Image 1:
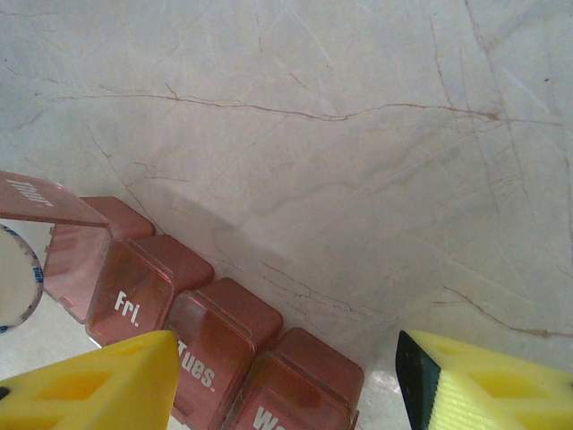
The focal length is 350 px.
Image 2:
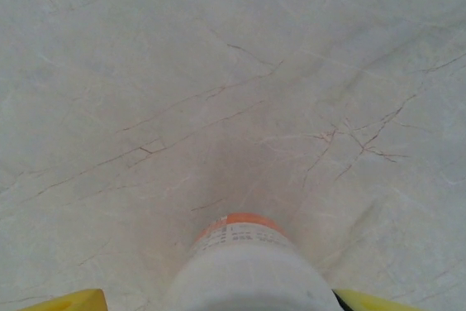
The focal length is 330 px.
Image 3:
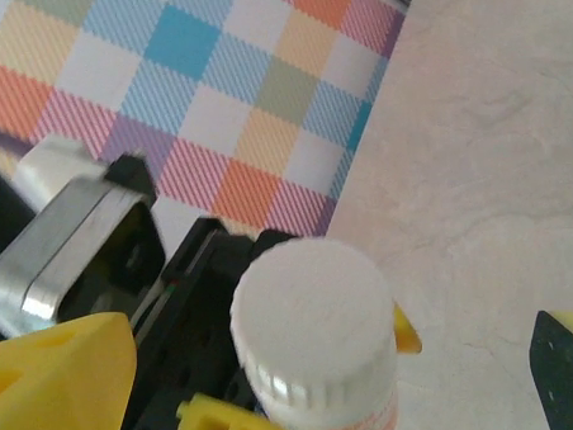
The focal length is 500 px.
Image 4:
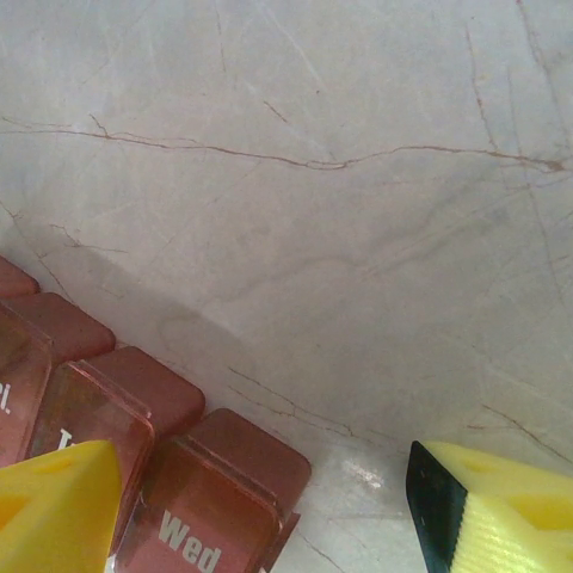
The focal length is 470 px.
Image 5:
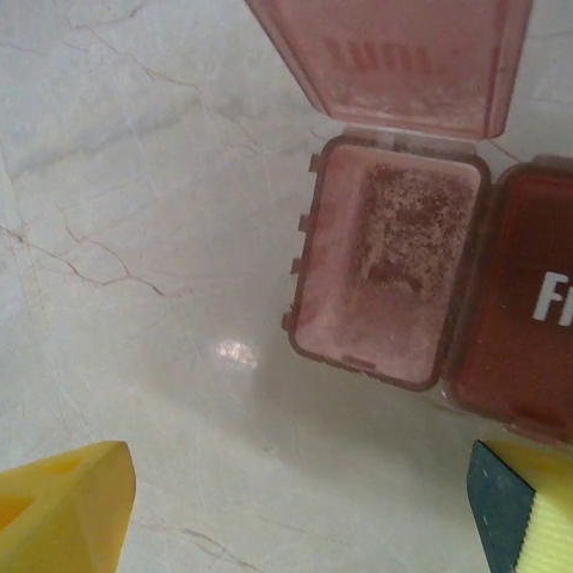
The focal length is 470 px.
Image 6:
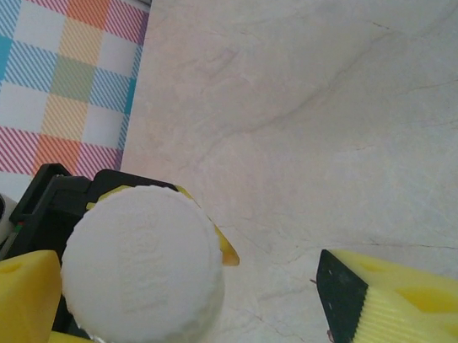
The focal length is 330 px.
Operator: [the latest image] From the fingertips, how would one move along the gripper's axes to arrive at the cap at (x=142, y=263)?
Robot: 1.2cm to the left, then 1.0cm up, then 0.8cm back
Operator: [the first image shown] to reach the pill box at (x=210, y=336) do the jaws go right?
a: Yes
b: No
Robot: b
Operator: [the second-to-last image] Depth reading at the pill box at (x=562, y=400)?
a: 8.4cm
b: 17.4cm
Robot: a
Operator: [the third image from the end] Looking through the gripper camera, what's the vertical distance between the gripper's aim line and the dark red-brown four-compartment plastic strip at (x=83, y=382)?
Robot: 1.1cm up
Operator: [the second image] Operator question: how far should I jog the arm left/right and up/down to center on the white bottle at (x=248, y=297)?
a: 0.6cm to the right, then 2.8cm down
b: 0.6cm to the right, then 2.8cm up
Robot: b
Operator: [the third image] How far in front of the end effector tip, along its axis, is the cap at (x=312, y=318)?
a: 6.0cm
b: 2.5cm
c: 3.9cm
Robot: b
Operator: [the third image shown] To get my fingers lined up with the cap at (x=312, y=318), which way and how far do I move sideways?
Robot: 0.5cm to the left
